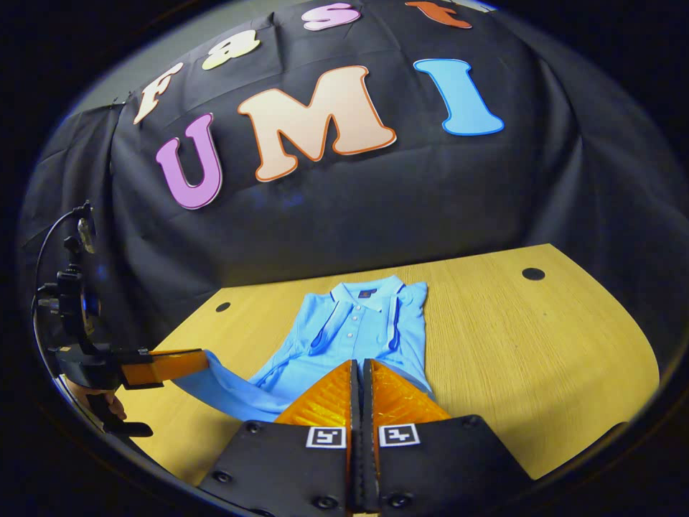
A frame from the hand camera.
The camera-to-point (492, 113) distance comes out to 0.37 metres.
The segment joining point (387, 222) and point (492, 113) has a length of 0.45 metres.
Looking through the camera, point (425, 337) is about 0.33 metres away.
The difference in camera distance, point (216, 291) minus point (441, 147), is 0.23 metres.
